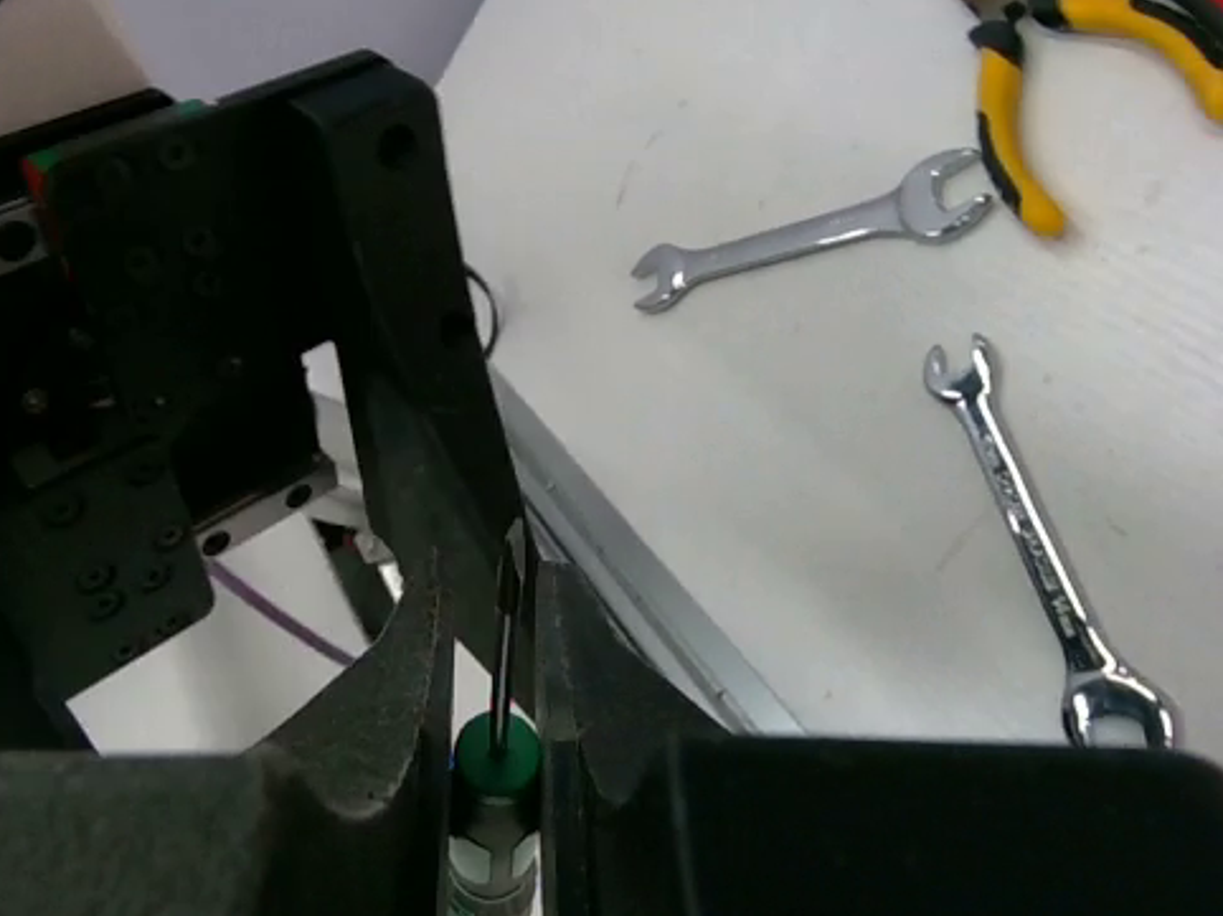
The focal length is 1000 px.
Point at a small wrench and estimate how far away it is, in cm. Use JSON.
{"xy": [1099, 688], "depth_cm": 27.9}
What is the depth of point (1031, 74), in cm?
35.3
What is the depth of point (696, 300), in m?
0.45
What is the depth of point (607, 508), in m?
0.46
